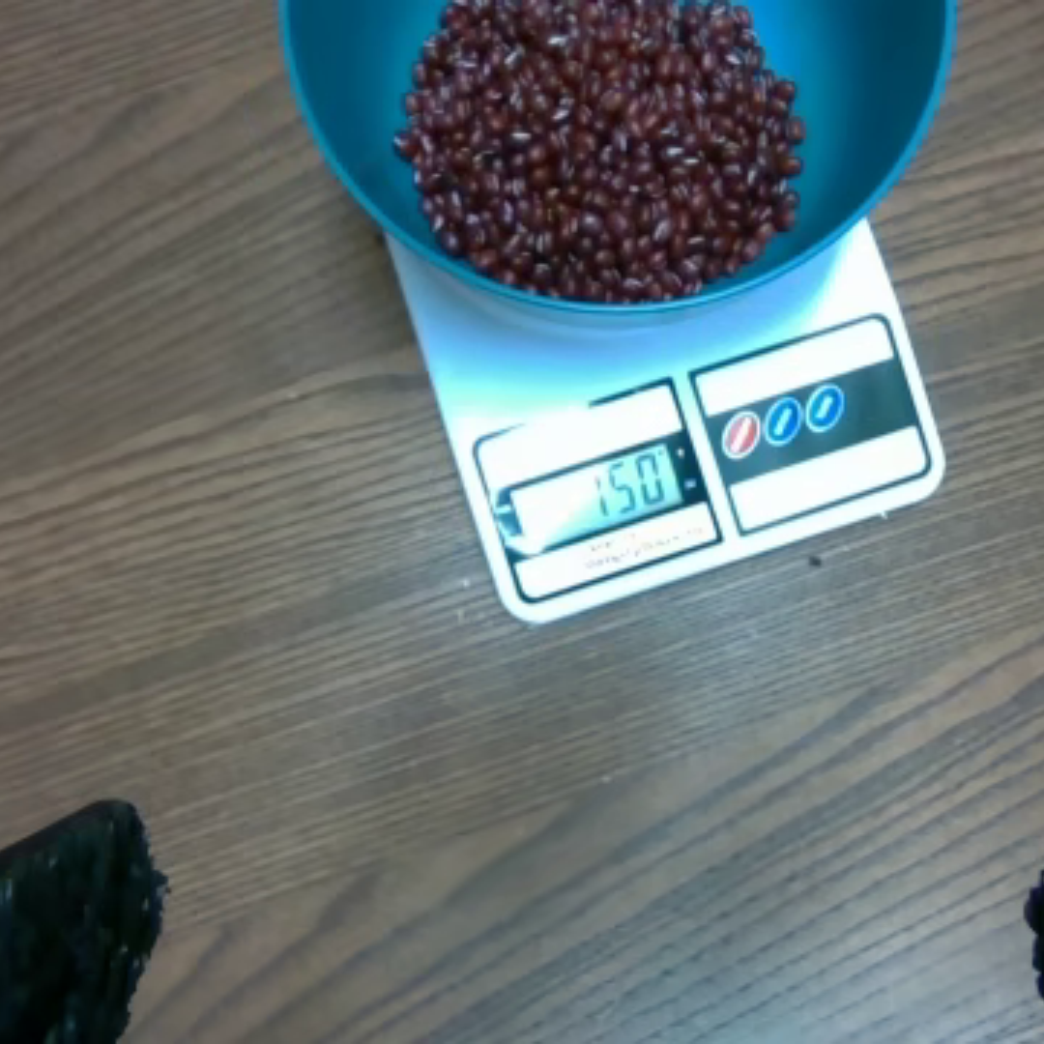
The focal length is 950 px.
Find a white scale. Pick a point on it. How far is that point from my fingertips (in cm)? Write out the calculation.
Where the fingertips would meet: at (607, 860), depth: about 9.5 cm
White scale: at (677, 439), depth: about 30.3 cm
Forward = object depth - fingertip depth = 30.3 - 9.5 = 20.8 cm
Right of the fingertips: about 2.0 cm
Down from the fingertips: about -6.2 cm
Distance = sqrt(forward^2 + right^2 + down^2) = sqrt(20.8^2 + 2.0^2 + (-6.2)^2) = 21.8 cm
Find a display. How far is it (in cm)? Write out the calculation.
Location: (619, 491)
Edge pixels: (521, 522), (675, 472)
Size in pixels = sqrt((675 - 521)^2 + (522 - 472)^2) = 162 px
True size: about 5.2 cm
Distance = focal length * true size / size in pixels = 950 * 5.2 / 162 = 30.5 cm
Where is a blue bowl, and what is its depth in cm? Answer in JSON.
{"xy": [862, 47], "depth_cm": 27.2}
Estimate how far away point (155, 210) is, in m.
0.33
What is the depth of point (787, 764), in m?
0.31
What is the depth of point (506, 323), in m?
0.30
